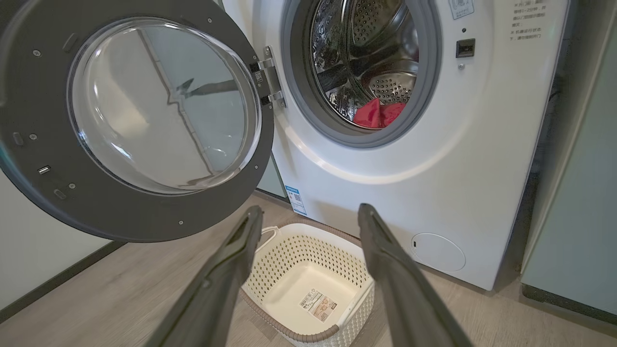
deeper object, the grey gasket @ (294, 73) vs the drum @ (371, 44):
the drum
depth to the spot at (163, 190):
19.3 inches
line length the drum @ (371, 44) to the grey gasket @ (294, 73):
13.0 inches
farther-by the clothes @ (378, 113) vs the washing machine door @ (145, 212):
3.1 inches
farther object (the spot at (122, 161) | the spot at (111, 288)):
the spot at (111, 288)
nearer item, the spot at (301, 249) vs the spot at (551, 156):
the spot at (551, 156)
line length the washing machine door @ (145, 212) to the clothes @ (378, 113):
21.9 inches
the spot at (141, 55) ↔ the spot at (111, 288) distance:
31.6 inches
